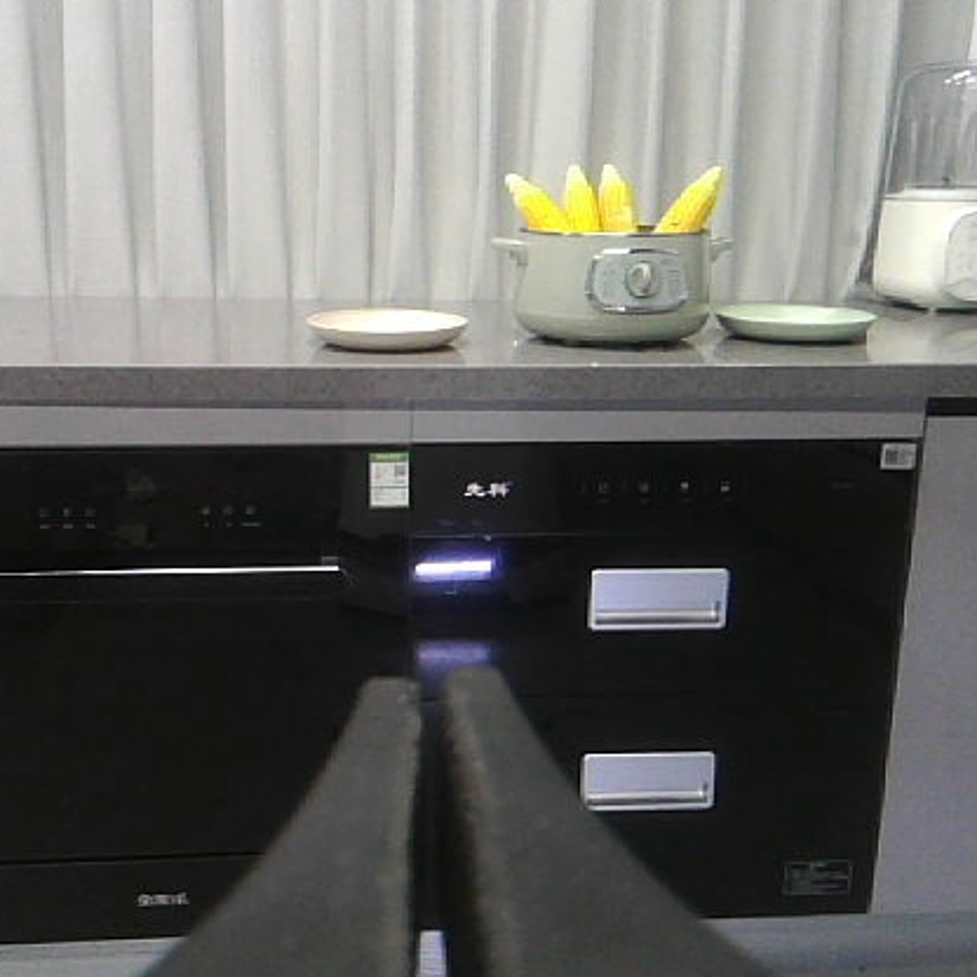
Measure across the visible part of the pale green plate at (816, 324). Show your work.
True span ≈ 18.0 cm
Edge pixels: (719, 324), (872, 324)
Span in pixels = 872 − 719 = 153 px
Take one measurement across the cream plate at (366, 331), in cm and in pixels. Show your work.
True span ≈ 17.8 cm
Edge pixels: (311, 331), (463, 331)
Span in pixels = 463 − 311 = 152 px
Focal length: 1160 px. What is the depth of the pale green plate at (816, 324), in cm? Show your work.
Distance from the camera = focal length × true span ÷ span in pixels = 1160 × 18.0 ÷ 153 = 136.5 cm
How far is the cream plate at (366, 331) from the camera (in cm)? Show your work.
Distance from the camera = focal length × true span ÷ span in pixels = 1160 × 17.8 ÷ 152 = 135.8 cm
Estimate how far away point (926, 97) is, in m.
1.826
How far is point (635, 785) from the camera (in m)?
1.421
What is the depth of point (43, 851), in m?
1.365
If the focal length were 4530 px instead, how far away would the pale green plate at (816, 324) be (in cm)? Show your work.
Distance from the camera = focal length × true span ÷ span in pixels = 4530 × 18.0 ÷ 153 = 532.9 cm
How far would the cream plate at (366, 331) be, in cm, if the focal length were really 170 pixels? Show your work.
Distance from the camera = focal length × true span ÷ span in pixels = 170 × 17.8 ÷ 152 = 19.9 cm
